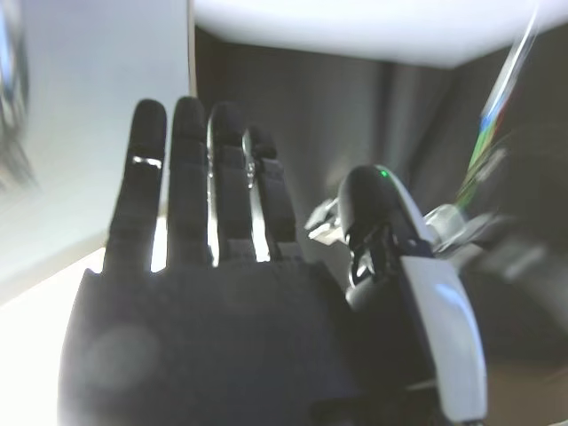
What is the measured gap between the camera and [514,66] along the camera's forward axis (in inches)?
15.20
